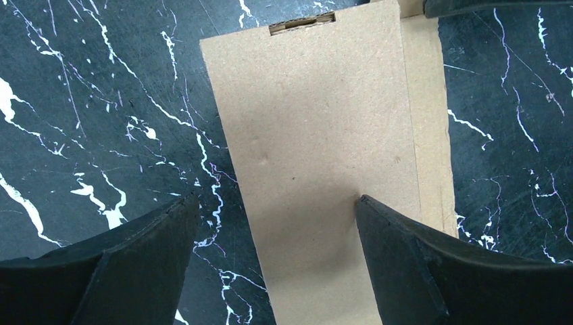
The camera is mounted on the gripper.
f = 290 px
In this image, how far are the gripper's fingertips from the cardboard at 313,88? No need to be exact. Answer in a sentence. Answer: The cardboard at 313,88 is 6 cm away.
